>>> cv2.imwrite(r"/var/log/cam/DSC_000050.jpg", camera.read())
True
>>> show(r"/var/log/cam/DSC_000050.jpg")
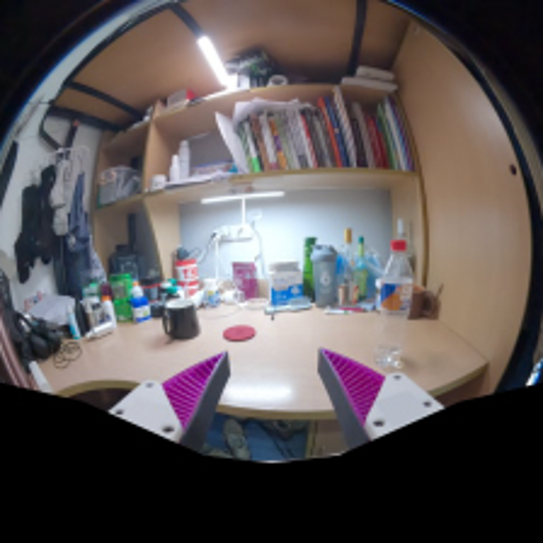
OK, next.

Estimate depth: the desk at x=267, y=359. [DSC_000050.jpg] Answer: 0.445 meters
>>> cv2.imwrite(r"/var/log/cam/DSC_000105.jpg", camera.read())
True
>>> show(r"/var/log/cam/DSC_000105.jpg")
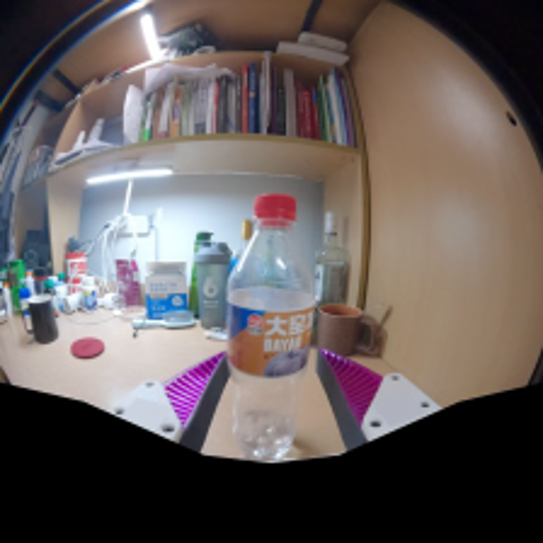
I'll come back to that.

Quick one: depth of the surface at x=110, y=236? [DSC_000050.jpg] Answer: 0.856 meters
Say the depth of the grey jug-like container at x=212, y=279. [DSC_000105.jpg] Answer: 0.510 meters
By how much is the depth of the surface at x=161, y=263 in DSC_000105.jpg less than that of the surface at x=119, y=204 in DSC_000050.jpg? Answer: 0.177 meters
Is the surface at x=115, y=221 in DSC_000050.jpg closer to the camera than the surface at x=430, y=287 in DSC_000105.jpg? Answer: no
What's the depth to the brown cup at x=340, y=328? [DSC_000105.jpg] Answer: 0.408 meters
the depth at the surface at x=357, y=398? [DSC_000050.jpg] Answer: 0.081 meters
